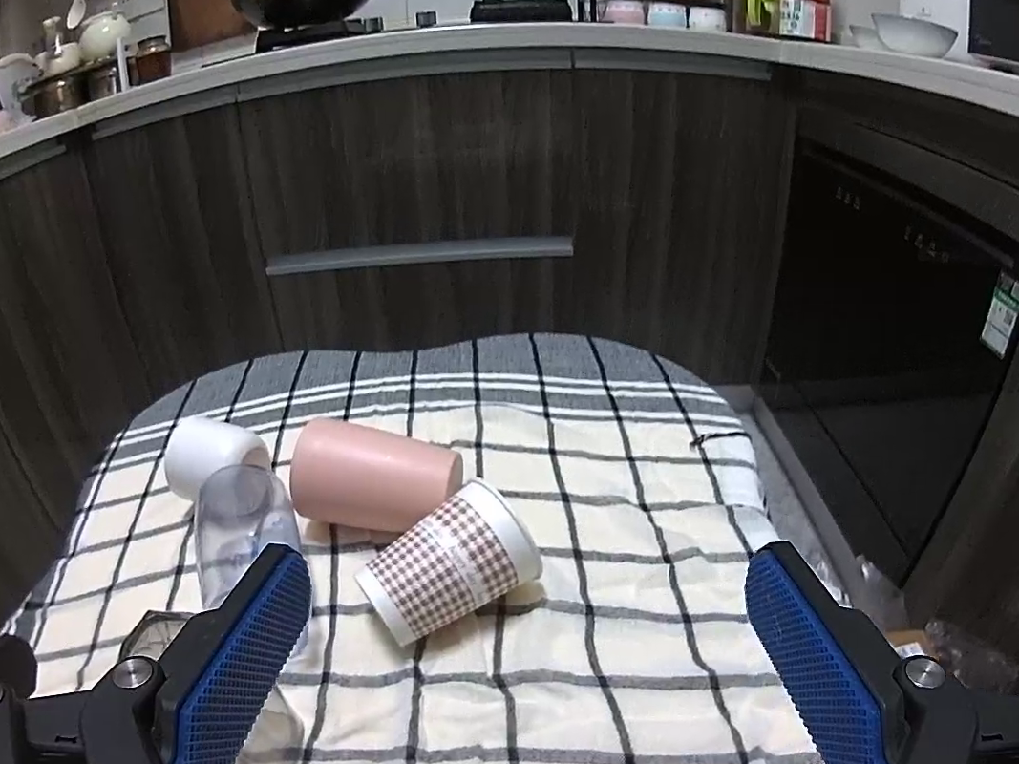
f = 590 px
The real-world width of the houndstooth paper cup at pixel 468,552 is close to 58 mm.
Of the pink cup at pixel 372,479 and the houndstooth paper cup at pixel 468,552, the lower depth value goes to the houndstooth paper cup.
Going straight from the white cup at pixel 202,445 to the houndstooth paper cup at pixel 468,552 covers 221 mm.
